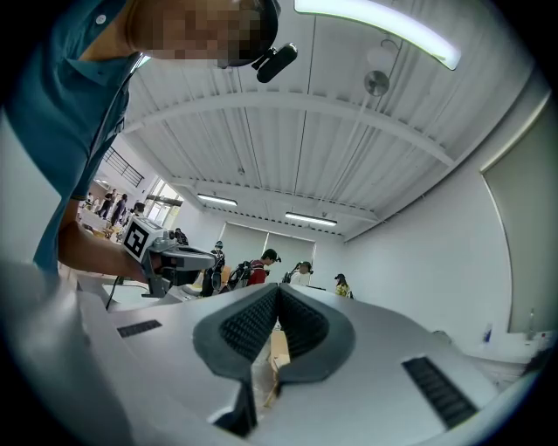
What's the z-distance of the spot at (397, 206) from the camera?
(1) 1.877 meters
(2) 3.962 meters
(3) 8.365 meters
1
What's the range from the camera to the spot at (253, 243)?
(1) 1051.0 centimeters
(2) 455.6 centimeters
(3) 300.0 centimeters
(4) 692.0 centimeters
2
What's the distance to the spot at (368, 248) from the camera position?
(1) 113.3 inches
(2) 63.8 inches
1
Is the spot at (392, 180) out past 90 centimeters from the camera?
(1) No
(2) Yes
2
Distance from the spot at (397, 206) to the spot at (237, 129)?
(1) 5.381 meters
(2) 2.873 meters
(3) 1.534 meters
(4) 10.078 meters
2
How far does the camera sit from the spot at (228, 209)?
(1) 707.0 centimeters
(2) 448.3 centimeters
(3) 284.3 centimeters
2
